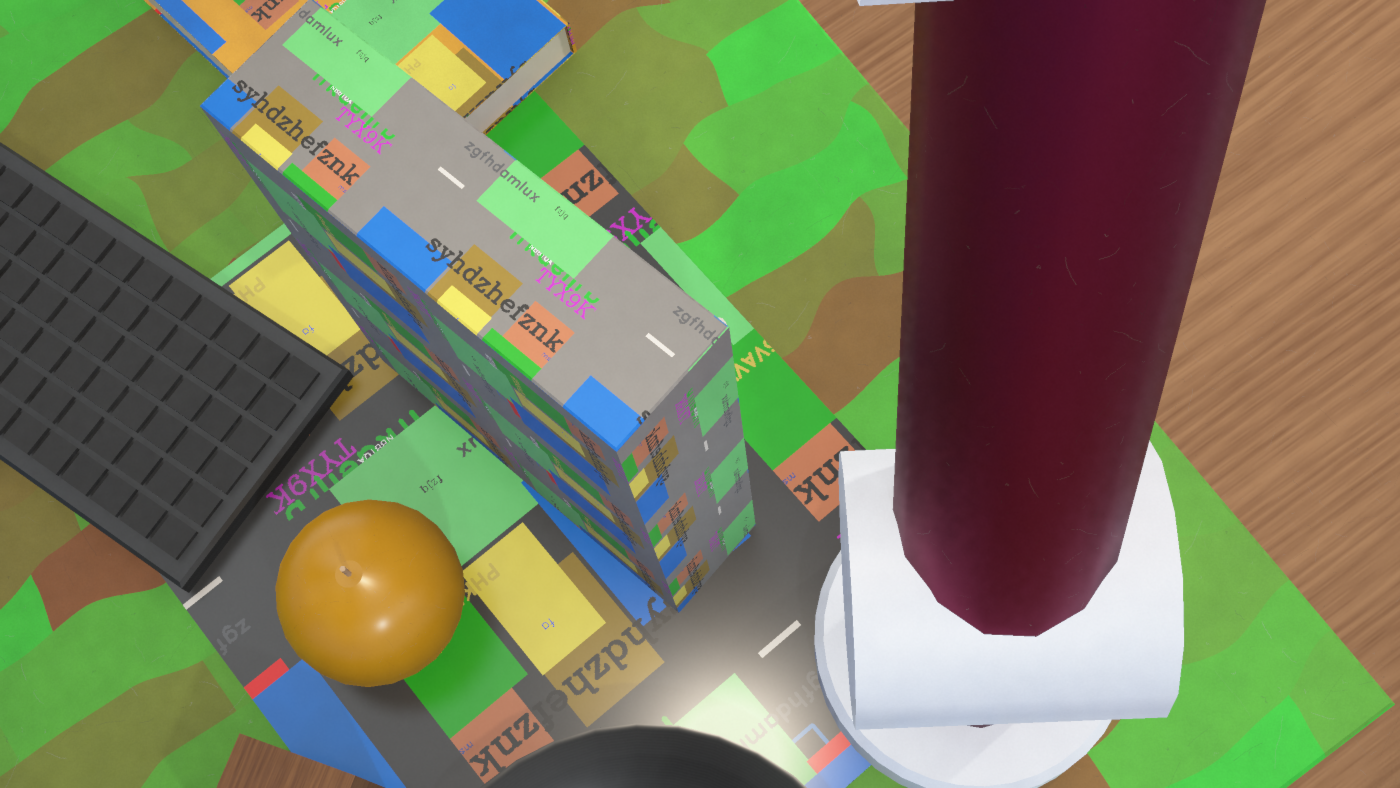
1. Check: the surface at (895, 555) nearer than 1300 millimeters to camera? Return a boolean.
True
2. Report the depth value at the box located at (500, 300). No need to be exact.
555 millimeters.
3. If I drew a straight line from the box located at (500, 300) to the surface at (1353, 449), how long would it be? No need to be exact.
1304 millimeters.
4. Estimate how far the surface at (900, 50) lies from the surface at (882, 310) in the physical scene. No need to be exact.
1051 millimeters.
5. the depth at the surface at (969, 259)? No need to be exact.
436 millimeters.
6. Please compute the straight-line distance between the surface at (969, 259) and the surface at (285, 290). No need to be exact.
502 millimeters.
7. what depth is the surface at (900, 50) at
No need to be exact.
1820 millimeters.
